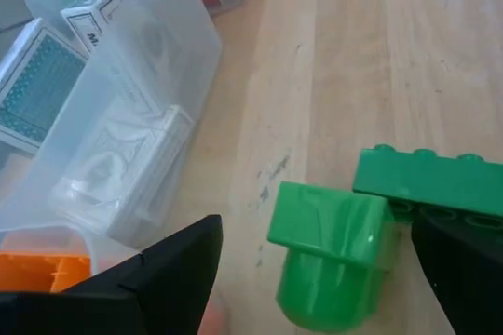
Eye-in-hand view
Horizontal alignment with the chunky green brick at (495,194) requires moving which way, left or right?
Answer:
right
Looking at the wrist feed, should the fingers be moved up or down to point at the chunky green brick at (495,194)?
Answer:
up
